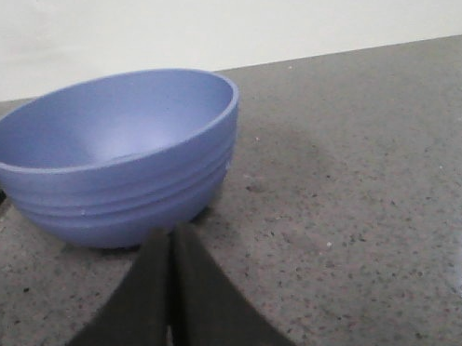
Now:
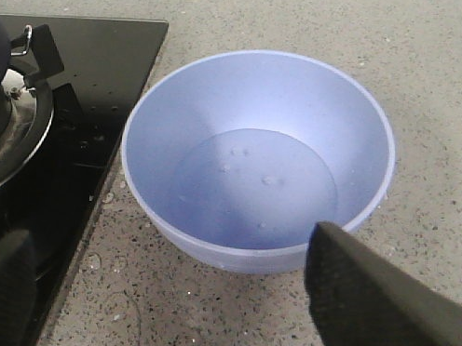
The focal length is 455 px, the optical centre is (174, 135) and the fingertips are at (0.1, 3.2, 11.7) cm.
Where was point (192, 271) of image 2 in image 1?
[70, 278]
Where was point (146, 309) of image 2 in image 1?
[12, 322]
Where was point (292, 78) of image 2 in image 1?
[158, 92]
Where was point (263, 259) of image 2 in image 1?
[114, 170]
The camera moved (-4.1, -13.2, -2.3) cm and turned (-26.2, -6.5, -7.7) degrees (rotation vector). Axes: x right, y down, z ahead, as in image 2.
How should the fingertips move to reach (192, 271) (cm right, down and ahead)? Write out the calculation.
In image 1: (70, 278)
Lens distortion: small
Corrected for the turn = (70, 278) rotated by (26.2, 6.5, 7.7) degrees = (123, 54)
Shift in y = 54 - 271 = -217 px
Pixels from centre = 54 - 135 = -81 px
Depth = (focal length * move down - pixels from centre * move ahead) / shift = (455 * (-13.2) - (-81) * (-2.3)) / (-217) = (-6006 - 186.3) / (-217) = -6192.3 / (-217) = 28.5 cm
Right of the camera = (x - centre x) * depth / focal length = (192 - 174) * 28.5 / 455 = 1.1 cm
Down from the camera = (y - centre y) * depth / focal length = (271 - 135) * 28.5 / 455 = 8.5 cm
From the fingertips = (right, down, depth) - fingertips = (1.1, 8.5, 28.5) - (0.1, 3.2, 11.7) = (1.0, 5.3, 16.8) cm
Between the fingers? no
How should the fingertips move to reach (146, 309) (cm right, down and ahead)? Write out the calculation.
In image 1: (12, 322)
Lens distortion: small
Corrected for the turn = (12, 322) rotated by (26.2, 6.5, 7.7) degrees = (69, 85)
Shift in y = 85 - 309 = -224 px
Pixels from centre = 85 - 135 = -50 px
Depth = (focal length * move down - pixels from centre * move ahead) / shift = (455 * (-13.2) - (-50) * (-2.3)) / (-224) = (-6006 - 115) / (-224) = -6121 / (-224) = 27.3 cm
Right of the camera = (x - centre x) * depth / focal length = (146 - 174) * 27.3 / 455 = -1.7 cm
Down from the camera = (y - centre y) * depth / focal length = (309 - 135) * 27.3 / 455 = 10.4 cm
From the fingertips = (right, down, depth) - fingertips = (-1.7, 10.4, 27.3) - (0.1, 3.2, 11.7) = (-1.8, 7.2, 15.6) cm
Between the fingers? no
